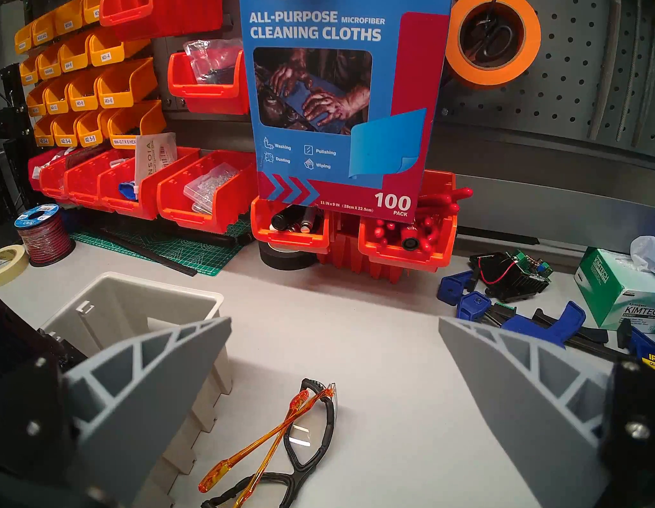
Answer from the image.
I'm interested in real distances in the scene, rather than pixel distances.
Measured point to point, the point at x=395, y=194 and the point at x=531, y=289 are 29 centimetres apart.
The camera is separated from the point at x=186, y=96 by 35 centimetres.
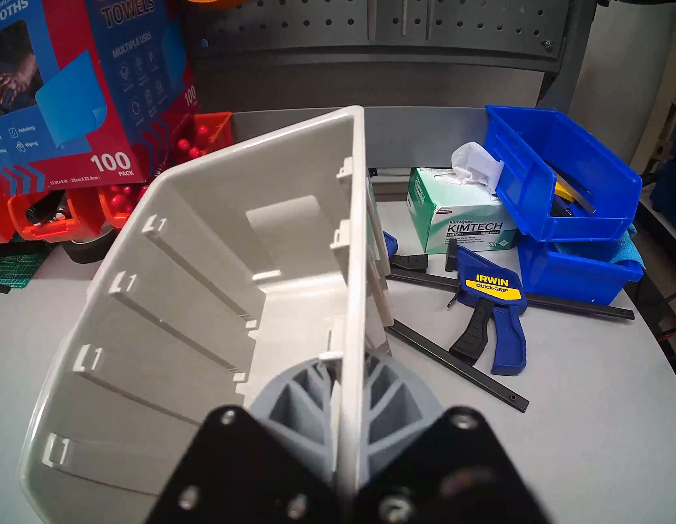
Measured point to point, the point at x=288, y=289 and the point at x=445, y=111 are 30 centimetres apart.
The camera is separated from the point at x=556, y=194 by 33 centimetres.
